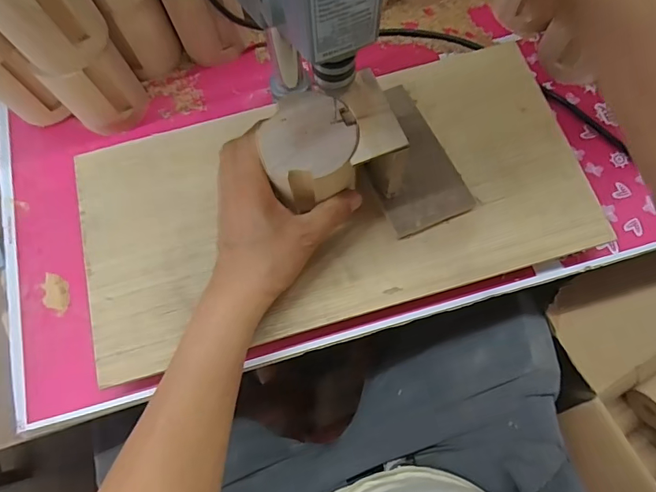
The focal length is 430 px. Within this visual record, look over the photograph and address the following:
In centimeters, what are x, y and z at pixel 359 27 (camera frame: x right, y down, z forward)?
(1.7, -11.7, 23.3)

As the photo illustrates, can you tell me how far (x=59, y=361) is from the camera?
428mm

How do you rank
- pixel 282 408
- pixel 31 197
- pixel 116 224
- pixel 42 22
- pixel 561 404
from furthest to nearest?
1. pixel 282 408
2. pixel 561 404
3. pixel 31 197
4. pixel 116 224
5. pixel 42 22

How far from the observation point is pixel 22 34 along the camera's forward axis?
0.359 m

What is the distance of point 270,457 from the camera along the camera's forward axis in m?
0.517

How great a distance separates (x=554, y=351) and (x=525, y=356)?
5.3 centimetres

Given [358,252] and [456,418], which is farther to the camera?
[456,418]

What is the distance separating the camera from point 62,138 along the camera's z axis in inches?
19.36

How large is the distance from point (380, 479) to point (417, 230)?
0.266 m

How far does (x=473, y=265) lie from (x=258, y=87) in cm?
31.0

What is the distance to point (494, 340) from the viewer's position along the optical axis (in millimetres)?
489

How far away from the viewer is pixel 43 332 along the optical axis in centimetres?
43.1

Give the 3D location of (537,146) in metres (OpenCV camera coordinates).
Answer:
(0.209, -0.099, 0.433)

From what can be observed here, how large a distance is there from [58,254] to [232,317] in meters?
0.249

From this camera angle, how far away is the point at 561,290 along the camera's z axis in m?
0.536

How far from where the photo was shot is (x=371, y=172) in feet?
1.381

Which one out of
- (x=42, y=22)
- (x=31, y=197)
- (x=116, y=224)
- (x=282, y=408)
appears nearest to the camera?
(x=42, y=22)

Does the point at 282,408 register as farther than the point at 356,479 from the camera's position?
Yes

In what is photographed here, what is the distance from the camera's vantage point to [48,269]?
0.451 m

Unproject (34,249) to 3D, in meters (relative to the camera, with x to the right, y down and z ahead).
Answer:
(-0.311, 0.004, 0.458)

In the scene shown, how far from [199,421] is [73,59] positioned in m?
0.333

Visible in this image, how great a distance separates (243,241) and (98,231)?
0.596 ft
